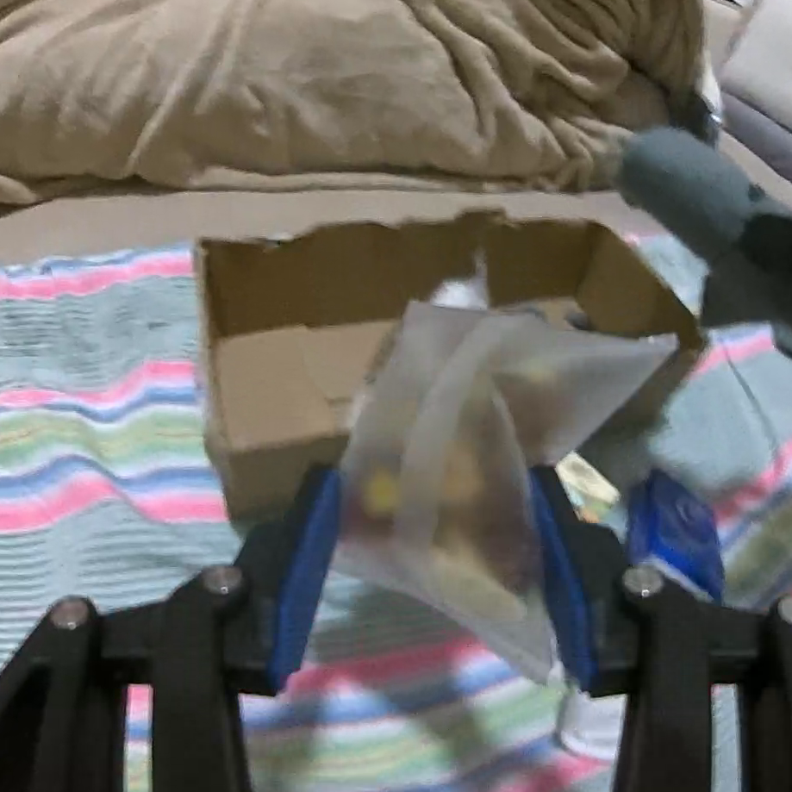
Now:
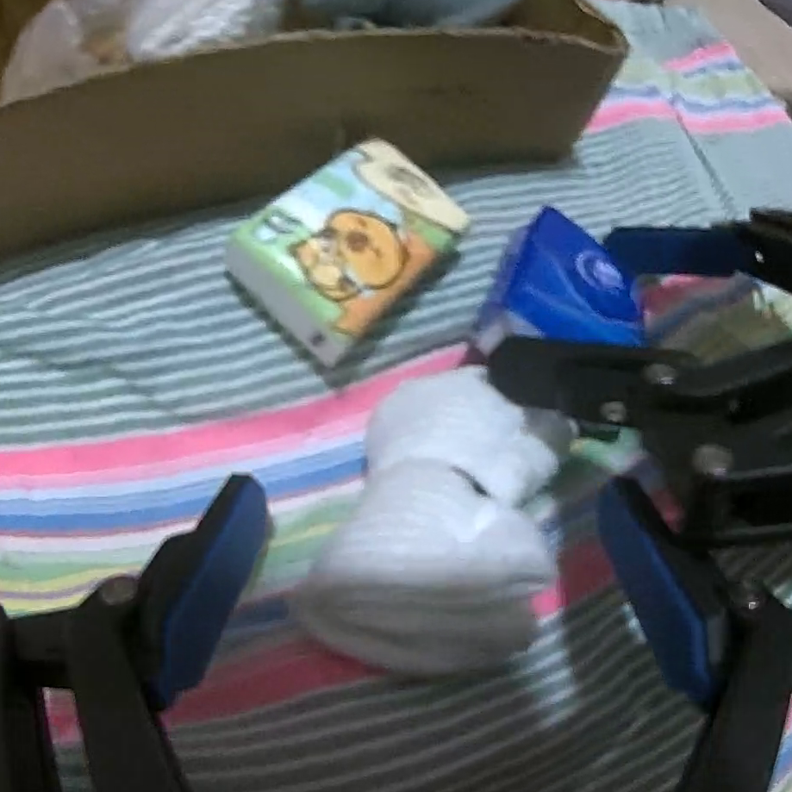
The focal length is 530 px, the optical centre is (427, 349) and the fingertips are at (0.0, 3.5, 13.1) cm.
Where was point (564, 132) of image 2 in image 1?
[657, 398]
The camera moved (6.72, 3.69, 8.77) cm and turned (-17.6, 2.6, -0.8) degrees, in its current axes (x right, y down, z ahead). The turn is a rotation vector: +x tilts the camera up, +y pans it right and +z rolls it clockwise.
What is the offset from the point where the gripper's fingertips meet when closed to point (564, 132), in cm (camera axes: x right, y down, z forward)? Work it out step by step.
In image 1: (657, 398)
Lens distortion: too large to triangulate
Depth ≈ 20.3 cm
Right of the camera ≈ 5.7 cm
Down from the camera ≈ -9.1 cm
Offset = (right, down, depth) − fingertips = (5.7, -9.1, 20.3) − (0.0, 3.5, 13.1) = (5.7, -12.6, 7.2) cm
Would closing now pinch that exact spot? no
